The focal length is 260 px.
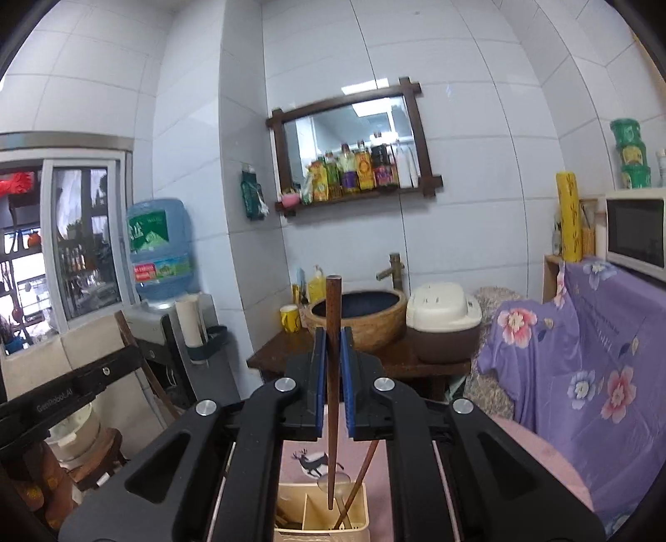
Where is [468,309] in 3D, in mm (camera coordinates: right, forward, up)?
(410, 684, -118)

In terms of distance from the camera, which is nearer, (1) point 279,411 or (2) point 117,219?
(1) point 279,411

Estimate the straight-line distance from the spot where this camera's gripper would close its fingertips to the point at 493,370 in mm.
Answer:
720

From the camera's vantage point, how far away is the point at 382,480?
33.3 cm

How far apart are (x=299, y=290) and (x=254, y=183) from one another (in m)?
0.548

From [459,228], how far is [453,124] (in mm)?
486

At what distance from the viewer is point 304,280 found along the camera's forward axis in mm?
1278

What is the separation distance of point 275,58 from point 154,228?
1183 millimetres

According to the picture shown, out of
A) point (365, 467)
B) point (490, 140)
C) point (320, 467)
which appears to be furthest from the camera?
point (490, 140)

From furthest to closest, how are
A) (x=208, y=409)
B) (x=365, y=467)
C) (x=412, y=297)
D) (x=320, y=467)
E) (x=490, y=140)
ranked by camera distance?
(x=490, y=140)
(x=412, y=297)
(x=320, y=467)
(x=365, y=467)
(x=208, y=409)

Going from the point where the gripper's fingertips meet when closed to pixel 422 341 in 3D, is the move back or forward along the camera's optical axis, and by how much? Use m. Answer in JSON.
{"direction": "forward", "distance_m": 0.552}

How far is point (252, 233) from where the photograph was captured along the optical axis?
1042mm

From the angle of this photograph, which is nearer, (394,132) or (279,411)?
(279,411)

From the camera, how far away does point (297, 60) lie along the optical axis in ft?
3.501

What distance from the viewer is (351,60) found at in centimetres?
98.9

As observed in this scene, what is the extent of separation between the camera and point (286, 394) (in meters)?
0.073

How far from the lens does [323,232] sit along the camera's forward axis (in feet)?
3.990

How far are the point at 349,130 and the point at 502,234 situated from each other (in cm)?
86.1

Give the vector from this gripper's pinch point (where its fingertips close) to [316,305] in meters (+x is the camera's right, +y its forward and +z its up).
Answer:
(-0.063, 0.895, -0.107)

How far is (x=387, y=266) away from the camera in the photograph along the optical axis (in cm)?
115.4

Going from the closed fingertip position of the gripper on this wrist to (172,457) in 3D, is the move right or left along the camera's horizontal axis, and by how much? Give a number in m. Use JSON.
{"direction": "left", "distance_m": 0.046}

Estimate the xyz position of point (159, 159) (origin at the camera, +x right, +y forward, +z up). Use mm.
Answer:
(-859, 974, 545)

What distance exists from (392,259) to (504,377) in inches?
25.49

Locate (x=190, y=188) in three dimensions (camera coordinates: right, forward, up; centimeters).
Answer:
(-60.3, 92.6, 34.5)

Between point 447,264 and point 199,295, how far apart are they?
1.072 m

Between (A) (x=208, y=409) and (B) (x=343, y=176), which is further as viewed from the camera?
(B) (x=343, y=176)

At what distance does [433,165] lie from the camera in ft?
3.292
